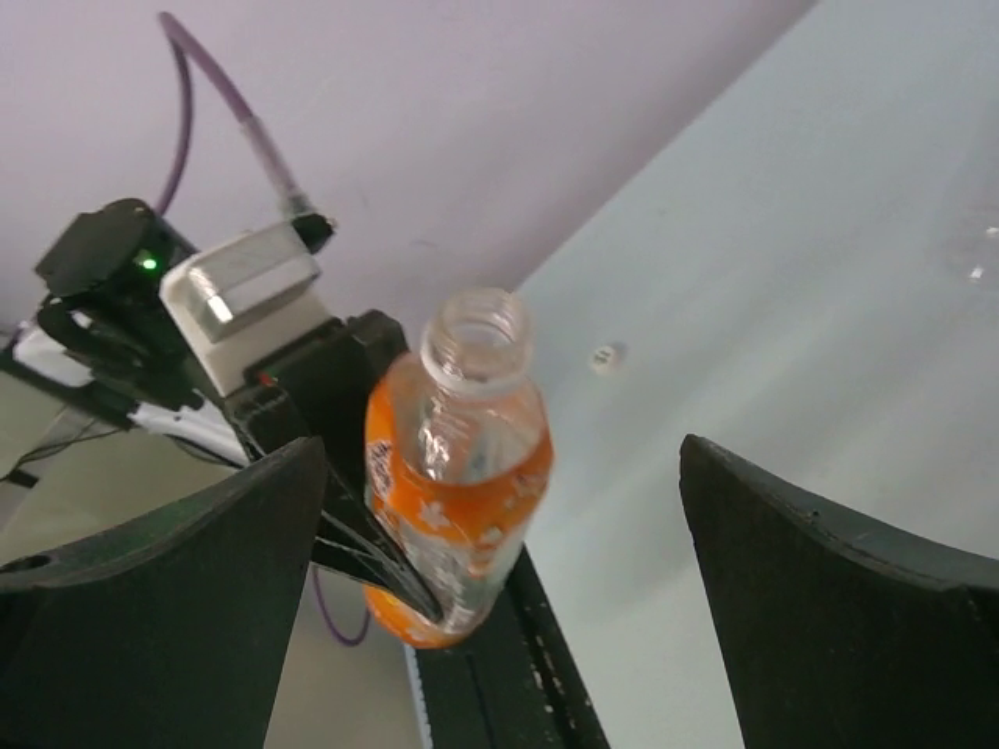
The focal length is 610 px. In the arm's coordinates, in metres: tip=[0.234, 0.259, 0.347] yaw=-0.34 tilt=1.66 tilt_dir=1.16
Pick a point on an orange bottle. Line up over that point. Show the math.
Orange bottle: pixel (459, 453)
Spot straight below the gripper: (873, 744)
Offset right in the image ≈ -0.024 m
Offset up in the image ≈ 0.016 m
Image right, in the arm's axes = (cos(yaw), sin(yaw)) = (cos(-0.34), sin(-0.34)) = (0.943, -0.333)
Image up, in the arm's axes = (-sin(yaw), cos(yaw)) = (0.333, 0.943)
Move = offset right * image right + offset up * image up = -0.024 * (0.943, -0.333) + 0.016 * (0.333, 0.943) = (-0.017, 0.023) m
Goal = tip + move = (0.234, 0.259) + (-0.017, 0.023) = (0.217, 0.282) m
Distance to move = sqrt((-0.017)^2 + 0.023^2) = 0.029 m
Already lined up (within 0.02 m)? 0.029 >= 0.02, so no
